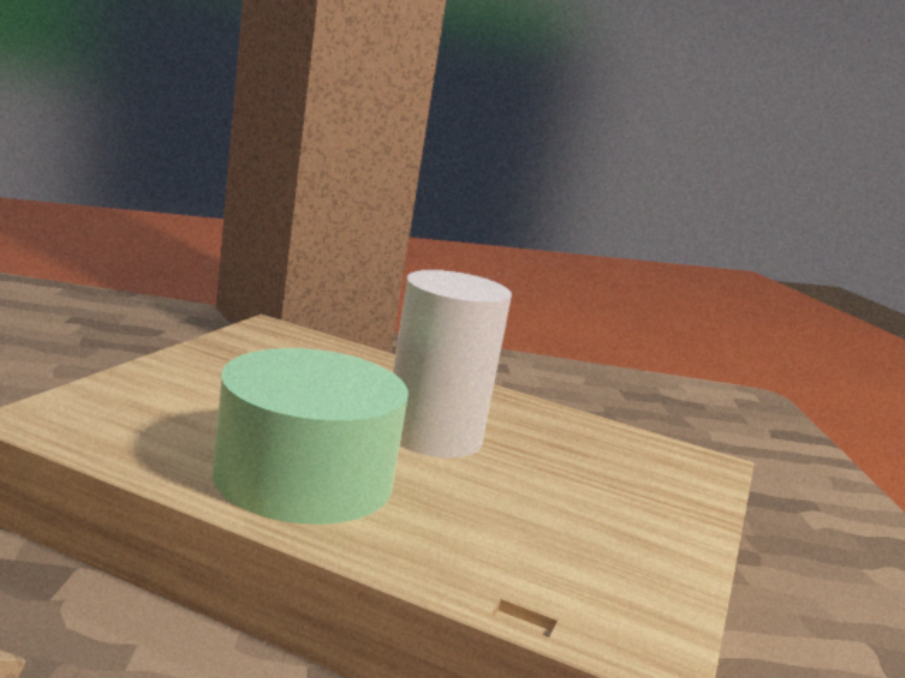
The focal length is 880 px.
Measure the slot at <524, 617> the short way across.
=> 8 millimeters
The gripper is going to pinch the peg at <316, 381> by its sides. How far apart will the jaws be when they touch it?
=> 52 millimeters
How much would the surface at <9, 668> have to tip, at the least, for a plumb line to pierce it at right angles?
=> 89 degrees
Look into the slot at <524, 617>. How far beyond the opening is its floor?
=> 3 millimeters
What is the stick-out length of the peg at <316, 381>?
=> 31 millimeters
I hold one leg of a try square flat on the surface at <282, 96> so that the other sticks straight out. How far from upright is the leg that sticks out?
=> 90 degrees
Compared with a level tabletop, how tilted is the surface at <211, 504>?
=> 0 degrees
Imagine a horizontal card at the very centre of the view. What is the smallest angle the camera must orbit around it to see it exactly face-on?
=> 72 degrees
